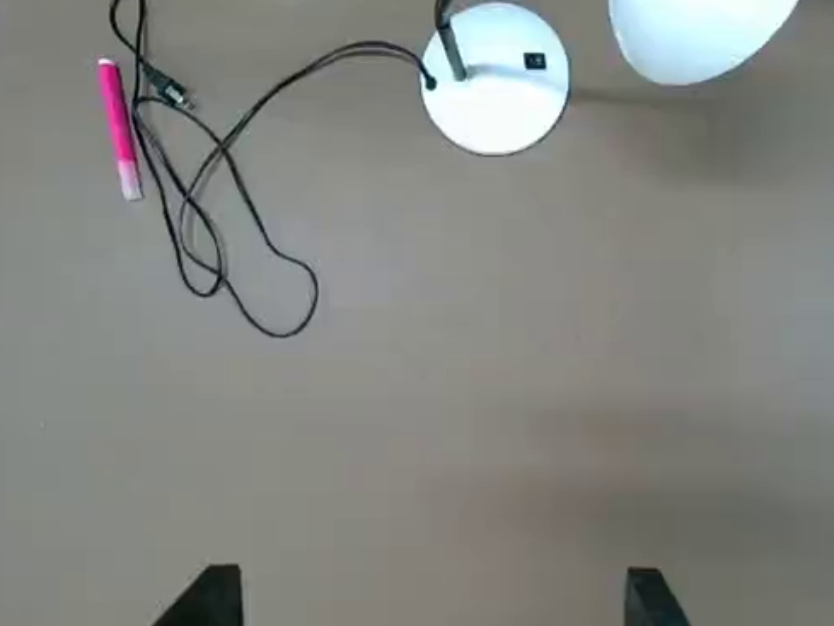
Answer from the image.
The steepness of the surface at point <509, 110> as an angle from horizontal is 5 degrees.
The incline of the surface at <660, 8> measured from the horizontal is 64 degrees.
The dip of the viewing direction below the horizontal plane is 83 degrees.
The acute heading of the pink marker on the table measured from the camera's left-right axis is 81 degrees.
